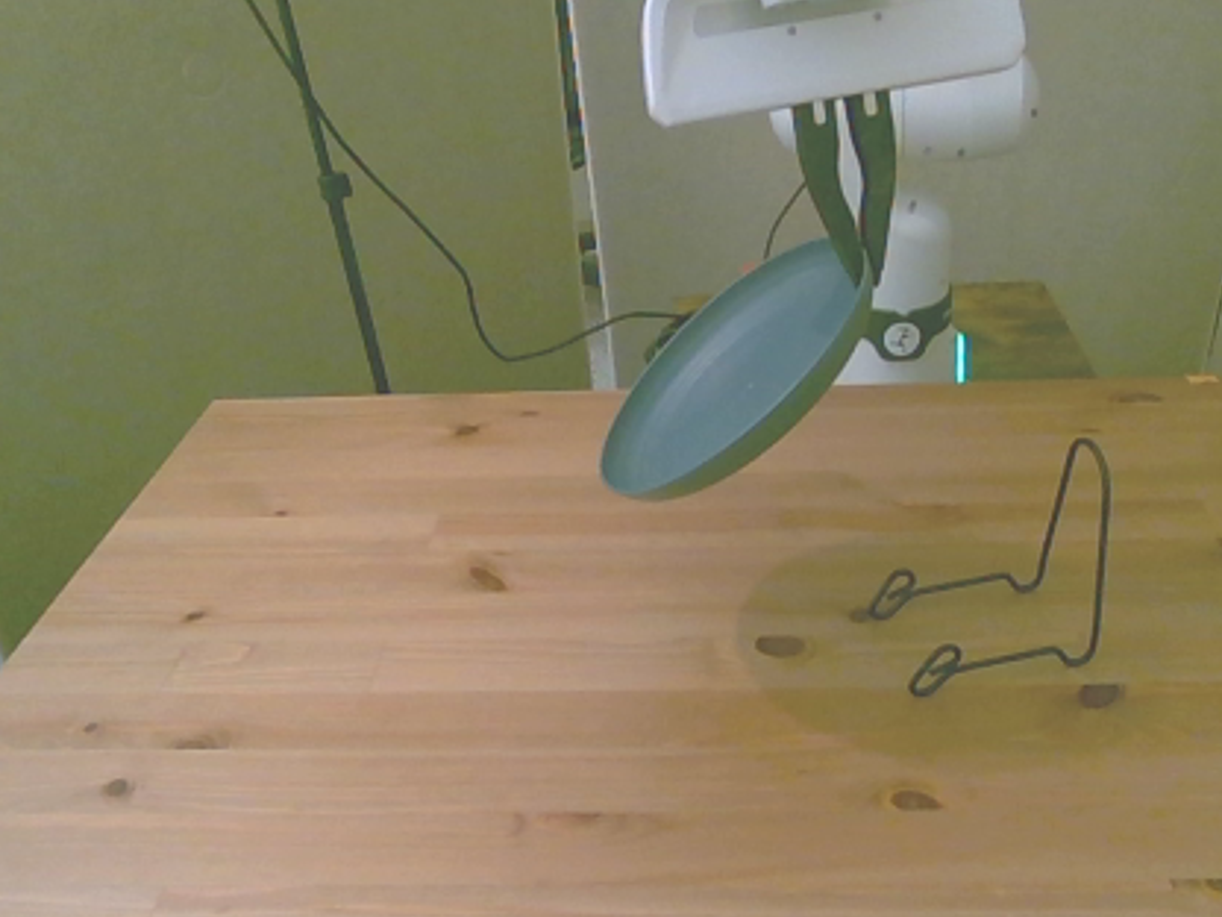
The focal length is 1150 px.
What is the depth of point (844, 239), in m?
0.615
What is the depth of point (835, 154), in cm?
60.5
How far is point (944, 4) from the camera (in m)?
0.587
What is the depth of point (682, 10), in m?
0.575
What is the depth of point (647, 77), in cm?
57.9
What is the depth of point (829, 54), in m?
0.587
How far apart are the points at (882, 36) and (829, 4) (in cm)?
3.1
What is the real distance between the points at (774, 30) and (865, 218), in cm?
10.6
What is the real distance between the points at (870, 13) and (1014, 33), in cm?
7.6
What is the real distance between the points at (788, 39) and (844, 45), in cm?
2.9
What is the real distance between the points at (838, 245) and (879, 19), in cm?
11.5
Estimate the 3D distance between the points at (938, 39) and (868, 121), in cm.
5.3
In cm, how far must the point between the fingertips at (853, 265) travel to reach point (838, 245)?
1.9
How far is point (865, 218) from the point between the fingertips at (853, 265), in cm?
2.8
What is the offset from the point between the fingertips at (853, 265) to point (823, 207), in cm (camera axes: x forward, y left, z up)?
-1.6, 1.7, 2.8
